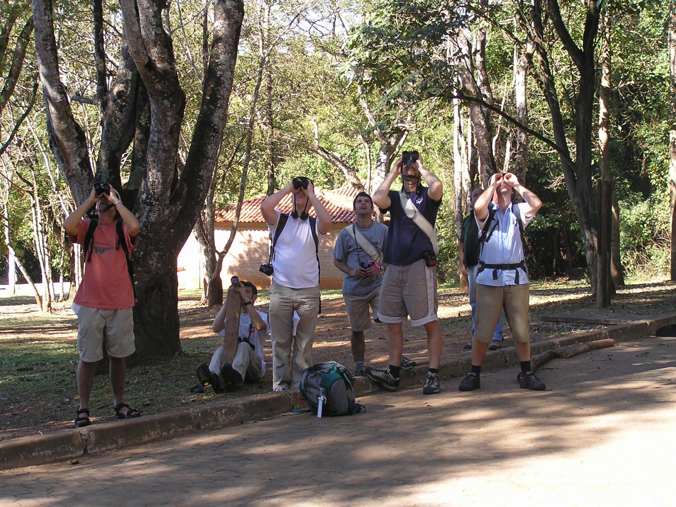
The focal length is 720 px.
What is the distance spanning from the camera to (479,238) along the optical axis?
7824mm

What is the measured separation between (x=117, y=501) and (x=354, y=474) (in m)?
1.46

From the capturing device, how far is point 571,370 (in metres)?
8.11

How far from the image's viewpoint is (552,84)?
1506 cm

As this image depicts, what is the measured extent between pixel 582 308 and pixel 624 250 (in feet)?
57.1

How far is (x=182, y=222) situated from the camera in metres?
8.62

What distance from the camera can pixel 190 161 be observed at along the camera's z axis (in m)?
8.84

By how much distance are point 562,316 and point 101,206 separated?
27.5 ft

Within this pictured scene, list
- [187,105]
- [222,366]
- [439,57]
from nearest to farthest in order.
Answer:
[222,366]
[439,57]
[187,105]

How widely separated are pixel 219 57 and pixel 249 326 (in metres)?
3.64

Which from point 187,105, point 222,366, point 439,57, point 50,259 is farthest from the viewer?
point 50,259

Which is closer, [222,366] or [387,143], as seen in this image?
[222,366]

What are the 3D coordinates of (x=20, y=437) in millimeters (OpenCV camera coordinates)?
(-2293, 1333, 5180)

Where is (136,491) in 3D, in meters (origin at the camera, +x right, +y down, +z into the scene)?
(-1.23, 1.45, 4.36)

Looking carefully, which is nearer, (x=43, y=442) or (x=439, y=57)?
(x=43, y=442)

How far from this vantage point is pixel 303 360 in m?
6.99

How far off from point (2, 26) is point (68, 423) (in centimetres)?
994

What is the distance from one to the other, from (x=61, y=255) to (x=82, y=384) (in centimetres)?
2904

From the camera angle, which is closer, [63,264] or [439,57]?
[439,57]

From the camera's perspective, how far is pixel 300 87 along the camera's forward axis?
22203 millimetres

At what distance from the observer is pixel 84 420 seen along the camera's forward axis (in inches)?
224

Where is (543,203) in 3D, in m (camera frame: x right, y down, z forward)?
(9.39, -2.30, 32.69)

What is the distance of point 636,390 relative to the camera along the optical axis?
6809mm
